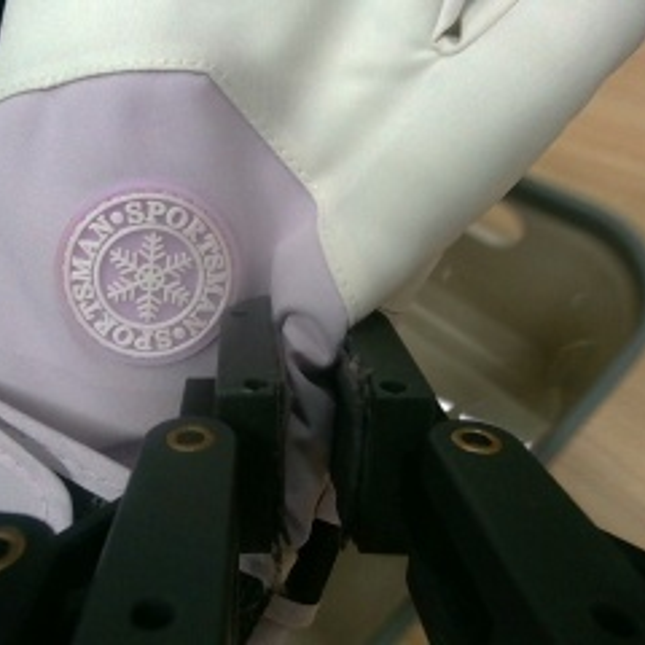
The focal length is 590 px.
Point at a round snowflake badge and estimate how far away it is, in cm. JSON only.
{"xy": [149, 262], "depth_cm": 9.2}
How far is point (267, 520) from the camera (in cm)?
7.8
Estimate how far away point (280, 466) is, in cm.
7.9
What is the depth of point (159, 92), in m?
0.087
